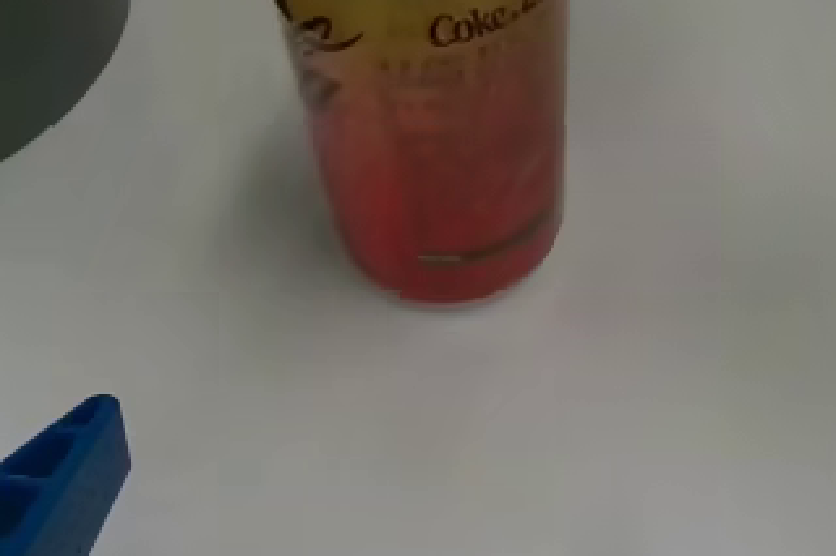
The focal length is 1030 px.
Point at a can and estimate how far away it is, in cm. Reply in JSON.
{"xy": [421, 1], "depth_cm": 20.0}
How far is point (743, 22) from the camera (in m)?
0.356
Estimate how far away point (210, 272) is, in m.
0.299
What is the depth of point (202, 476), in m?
0.261
